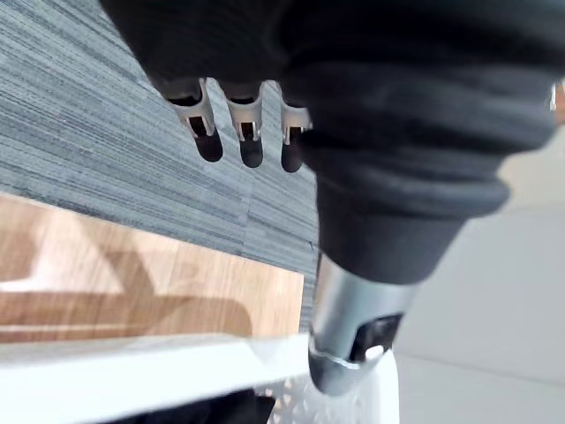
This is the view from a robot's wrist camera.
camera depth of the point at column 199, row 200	66.3 centimeters
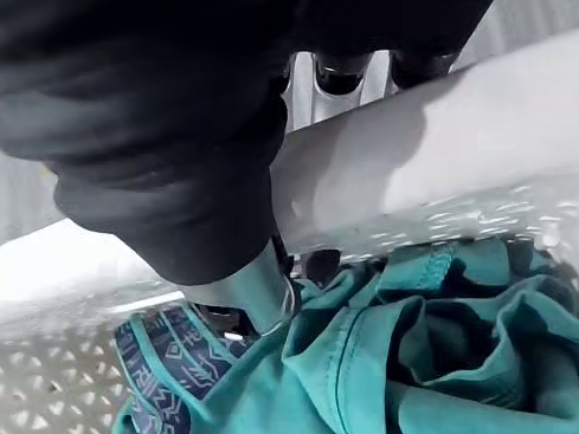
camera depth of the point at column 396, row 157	6.9 centimeters
